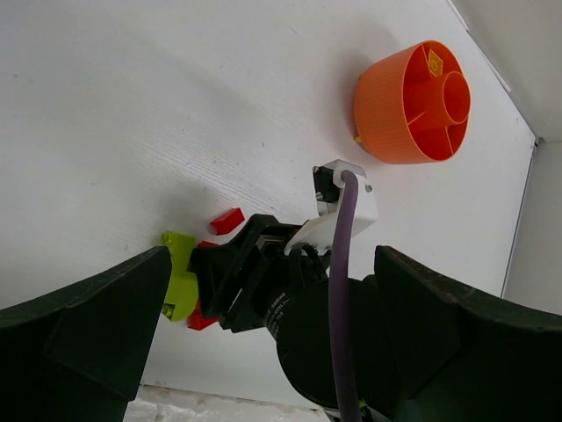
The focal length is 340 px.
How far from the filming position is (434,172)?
595 millimetres

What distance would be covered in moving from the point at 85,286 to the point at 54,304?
1.4 centimetres

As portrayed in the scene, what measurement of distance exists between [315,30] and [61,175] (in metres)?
0.337

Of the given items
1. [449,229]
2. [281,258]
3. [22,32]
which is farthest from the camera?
[449,229]

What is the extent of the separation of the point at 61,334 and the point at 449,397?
0.310ft

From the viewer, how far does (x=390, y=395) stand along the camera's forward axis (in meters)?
0.133

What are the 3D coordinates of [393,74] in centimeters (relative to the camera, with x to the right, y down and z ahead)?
(12.9, -16.6, 40.1)

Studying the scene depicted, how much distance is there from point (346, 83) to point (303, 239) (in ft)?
1.003

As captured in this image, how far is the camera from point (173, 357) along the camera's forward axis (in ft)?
1.131

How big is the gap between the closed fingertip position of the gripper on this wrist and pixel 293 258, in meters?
0.092

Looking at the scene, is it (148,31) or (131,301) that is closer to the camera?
(131,301)

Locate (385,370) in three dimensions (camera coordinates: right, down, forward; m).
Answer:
(0.041, 0.062, 0.138)

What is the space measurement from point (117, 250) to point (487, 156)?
0.713m

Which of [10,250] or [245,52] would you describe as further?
[245,52]

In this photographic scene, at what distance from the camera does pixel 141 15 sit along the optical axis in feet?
1.032

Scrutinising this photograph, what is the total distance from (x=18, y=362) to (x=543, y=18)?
839 millimetres

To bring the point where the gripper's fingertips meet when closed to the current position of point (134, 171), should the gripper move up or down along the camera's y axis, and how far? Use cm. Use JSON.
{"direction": "up", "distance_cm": 5.7}

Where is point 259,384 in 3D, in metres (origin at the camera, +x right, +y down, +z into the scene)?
(-0.029, 0.200, 0.406)

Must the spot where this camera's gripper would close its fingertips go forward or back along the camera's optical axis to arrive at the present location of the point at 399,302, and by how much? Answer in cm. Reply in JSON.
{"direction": "back", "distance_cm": 3.0}

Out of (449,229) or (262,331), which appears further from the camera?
(449,229)

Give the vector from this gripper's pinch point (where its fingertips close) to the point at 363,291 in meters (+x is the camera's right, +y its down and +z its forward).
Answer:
(0.043, 0.019, 0.010)

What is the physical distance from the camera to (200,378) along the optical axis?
0.363m

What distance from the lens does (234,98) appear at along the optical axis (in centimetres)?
37.2

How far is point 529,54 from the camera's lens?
2.245 feet

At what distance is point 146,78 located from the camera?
12.56 inches

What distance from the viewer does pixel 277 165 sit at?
16.00 inches

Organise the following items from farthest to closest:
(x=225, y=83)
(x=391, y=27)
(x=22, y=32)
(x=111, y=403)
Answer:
1. (x=391, y=27)
2. (x=225, y=83)
3. (x=22, y=32)
4. (x=111, y=403)
